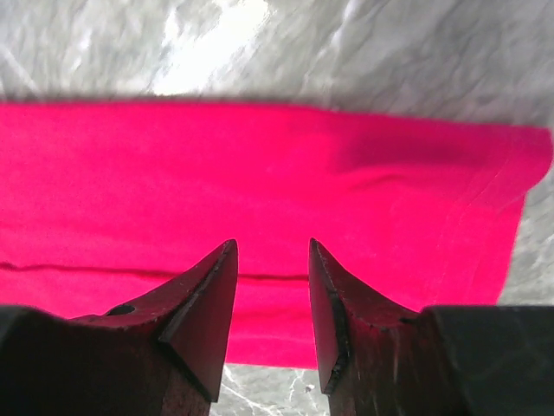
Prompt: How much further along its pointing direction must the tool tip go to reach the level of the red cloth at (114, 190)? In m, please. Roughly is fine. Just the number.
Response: 0.06

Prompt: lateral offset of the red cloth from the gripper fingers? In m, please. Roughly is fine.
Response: 0.10 left

